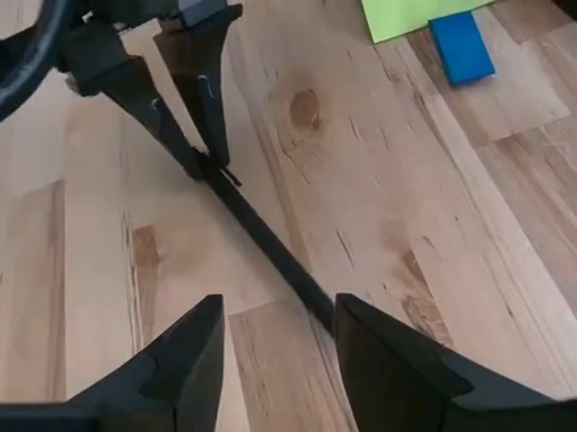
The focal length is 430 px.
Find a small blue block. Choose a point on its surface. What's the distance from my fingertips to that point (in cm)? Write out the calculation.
Where the fingertips would meet: pixel (284, 311), depth ≈ 10.9 cm
Small blue block: pixel (463, 51), depth ≈ 21.2 cm
Ahead = object depth - fingertip depth = 21.2 - 10.9 = 10.3 cm
Right of the fingertips ≈ 10.0 cm
Down from the fingertips ≈ -11.2 cm
Distance = √(ahead² + right² + down²) = √(10.3² + 10.0² + (-11.2)²) = 18.2 cm
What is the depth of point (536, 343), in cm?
15.8
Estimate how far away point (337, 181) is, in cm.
21.2
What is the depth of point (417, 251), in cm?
18.5
